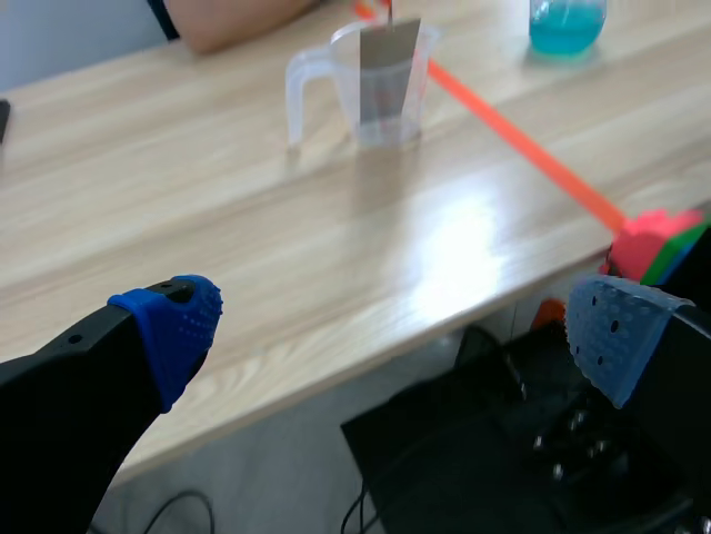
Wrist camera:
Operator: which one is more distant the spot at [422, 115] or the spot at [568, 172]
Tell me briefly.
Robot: It's the spot at [422, 115].
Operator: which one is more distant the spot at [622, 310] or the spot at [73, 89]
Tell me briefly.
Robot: It's the spot at [73, 89].
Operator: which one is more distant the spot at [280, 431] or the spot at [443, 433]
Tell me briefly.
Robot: It's the spot at [280, 431].
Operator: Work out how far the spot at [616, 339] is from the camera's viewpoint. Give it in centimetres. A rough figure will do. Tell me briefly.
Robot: About 9 centimeters.
